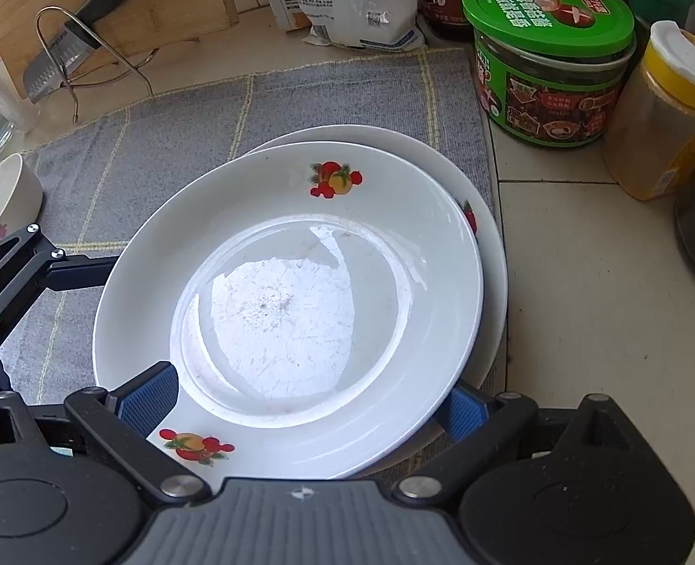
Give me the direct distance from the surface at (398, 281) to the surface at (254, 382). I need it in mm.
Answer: The distance is about 70 millimetres.
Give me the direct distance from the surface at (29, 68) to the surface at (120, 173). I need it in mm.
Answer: The distance is about 228 millimetres.
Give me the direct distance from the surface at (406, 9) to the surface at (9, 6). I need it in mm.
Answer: The distance is about 437 millimetres.
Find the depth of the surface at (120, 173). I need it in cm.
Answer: 31.1 centimetres.
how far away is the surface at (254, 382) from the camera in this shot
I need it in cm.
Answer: I'd estimate 15.8 centimetres.
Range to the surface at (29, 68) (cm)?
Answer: Around 31.3 centimetres.
